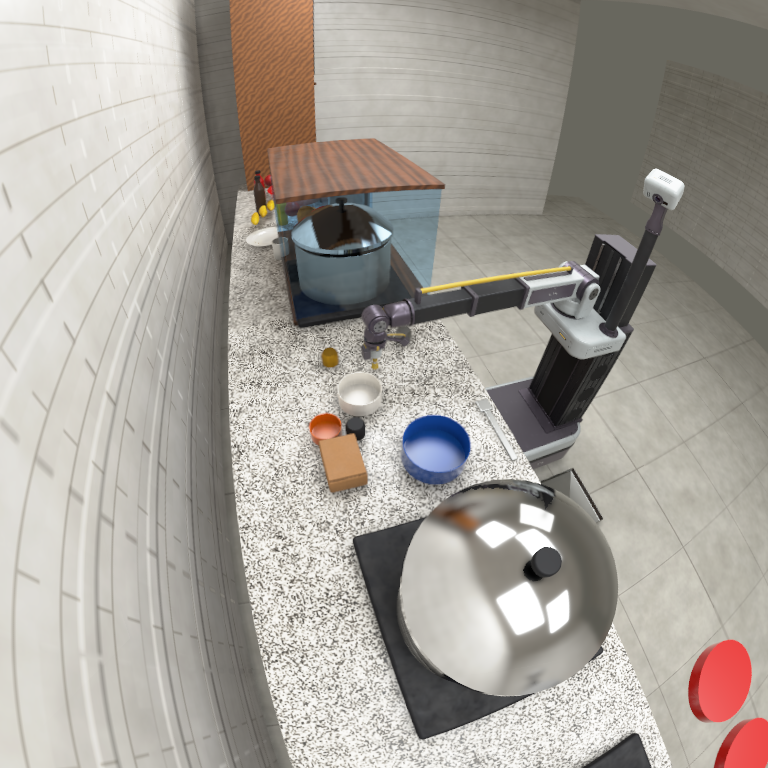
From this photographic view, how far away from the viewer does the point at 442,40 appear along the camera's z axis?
8.737 feet

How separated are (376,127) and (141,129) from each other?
2839 mm

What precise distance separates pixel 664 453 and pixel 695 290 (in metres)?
3.226

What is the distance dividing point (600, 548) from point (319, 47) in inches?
160.44

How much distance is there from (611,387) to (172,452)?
108.49 inches

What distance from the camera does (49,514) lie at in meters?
0.468

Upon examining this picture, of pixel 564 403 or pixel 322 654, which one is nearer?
pixel 322 654

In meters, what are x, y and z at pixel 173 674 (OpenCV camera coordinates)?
(-0.552, 0.761, 0.666)

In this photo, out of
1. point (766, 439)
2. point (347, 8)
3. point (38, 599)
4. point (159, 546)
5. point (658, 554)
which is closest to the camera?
point (38, 599)

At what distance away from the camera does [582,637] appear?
1.378ft

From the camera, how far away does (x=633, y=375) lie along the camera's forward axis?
252.7 centimetres

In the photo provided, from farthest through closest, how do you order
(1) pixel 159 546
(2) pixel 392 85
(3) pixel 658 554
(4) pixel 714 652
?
(2) pixel 392 85
(3) pixel 658 554
(1) pixel 159 546
(4) pixel 714 652

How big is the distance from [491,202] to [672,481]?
3882 mm

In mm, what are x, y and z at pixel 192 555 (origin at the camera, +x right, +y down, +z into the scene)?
(-688, 617, 1134)

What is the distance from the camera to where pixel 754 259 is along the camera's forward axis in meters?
3.717

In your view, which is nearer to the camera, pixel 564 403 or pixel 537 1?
pixel 564 403

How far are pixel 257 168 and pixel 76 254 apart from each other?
2.090 metres

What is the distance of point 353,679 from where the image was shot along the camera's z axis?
2.027 feet

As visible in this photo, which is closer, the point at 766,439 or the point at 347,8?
the point at 766,439

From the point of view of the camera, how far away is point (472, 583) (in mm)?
475

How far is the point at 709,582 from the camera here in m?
1.402

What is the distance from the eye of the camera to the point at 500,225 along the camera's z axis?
4224 mm

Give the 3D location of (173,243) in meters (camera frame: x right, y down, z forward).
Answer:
(-1.088, -0.726, 1.639)
